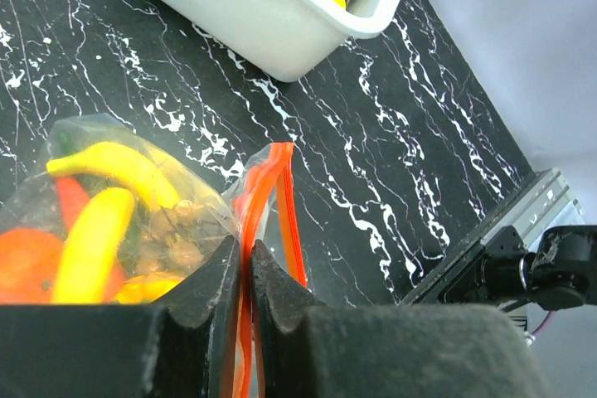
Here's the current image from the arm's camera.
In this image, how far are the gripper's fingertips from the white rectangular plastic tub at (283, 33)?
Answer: It measures 28.5cm.
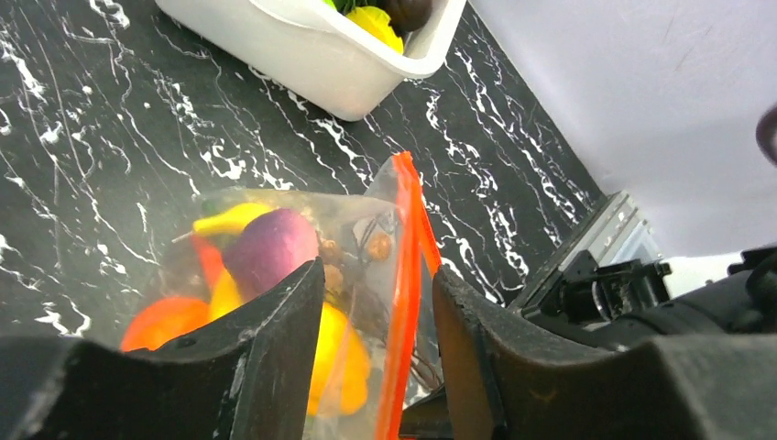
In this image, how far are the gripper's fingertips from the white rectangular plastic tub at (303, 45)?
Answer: It measures 30.0cm.
